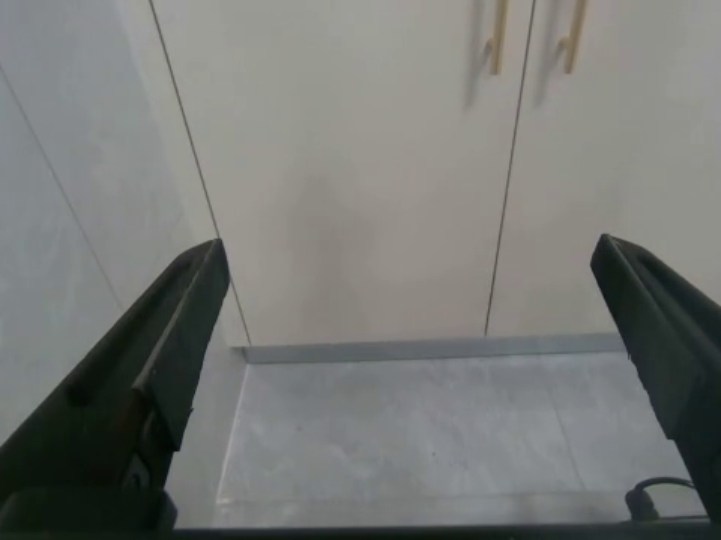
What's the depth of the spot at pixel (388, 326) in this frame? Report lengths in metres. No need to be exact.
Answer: Roughly 0.82 m
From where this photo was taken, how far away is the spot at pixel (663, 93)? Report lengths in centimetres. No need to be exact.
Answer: Roughly 58 cm
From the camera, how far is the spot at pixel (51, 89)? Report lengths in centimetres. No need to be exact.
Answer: Roughly 46 cm
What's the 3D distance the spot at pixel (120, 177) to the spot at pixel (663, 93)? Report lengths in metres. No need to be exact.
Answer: Roughly 0.65 m
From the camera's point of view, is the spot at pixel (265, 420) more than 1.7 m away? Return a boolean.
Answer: False
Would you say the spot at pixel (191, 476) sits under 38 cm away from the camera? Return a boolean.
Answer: False
